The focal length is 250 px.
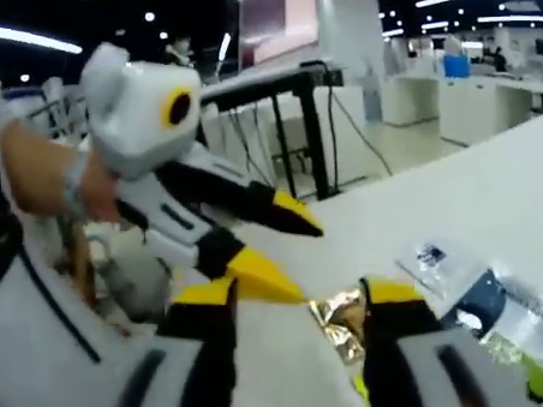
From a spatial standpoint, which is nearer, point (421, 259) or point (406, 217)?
point (421, 259)

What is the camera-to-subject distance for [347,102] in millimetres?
1717

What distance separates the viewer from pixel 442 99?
206.3 centimetres

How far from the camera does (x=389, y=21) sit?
3.73 metres

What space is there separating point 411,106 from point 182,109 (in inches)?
137.16

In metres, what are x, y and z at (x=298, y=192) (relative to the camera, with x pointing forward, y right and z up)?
(1.962, 0.211, 0.084)

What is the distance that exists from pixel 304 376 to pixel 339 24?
4308 mm

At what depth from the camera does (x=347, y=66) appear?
11.163ft

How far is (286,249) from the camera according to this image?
274 mm

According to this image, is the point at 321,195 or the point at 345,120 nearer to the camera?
the point at 321,195

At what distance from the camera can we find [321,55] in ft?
1.03

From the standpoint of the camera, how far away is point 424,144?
2281 millimetres

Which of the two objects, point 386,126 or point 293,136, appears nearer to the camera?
point 293,136

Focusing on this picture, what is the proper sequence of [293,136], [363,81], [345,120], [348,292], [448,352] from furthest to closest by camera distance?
[363,81], [293,136], [345,120], [348,292], [448,352]

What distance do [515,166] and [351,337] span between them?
406mm

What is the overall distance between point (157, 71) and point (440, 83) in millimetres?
2892

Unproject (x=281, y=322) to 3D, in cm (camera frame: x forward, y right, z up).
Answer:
(19.1, 0.6, -9.8)

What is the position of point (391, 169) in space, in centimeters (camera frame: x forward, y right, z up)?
(196.0, 101.6, 26.9)

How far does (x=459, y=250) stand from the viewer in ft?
0.64

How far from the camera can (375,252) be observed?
0.24 metres

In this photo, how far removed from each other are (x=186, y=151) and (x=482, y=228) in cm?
30.9

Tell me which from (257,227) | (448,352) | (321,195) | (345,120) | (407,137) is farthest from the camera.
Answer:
(407,137)

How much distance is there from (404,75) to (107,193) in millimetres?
3427
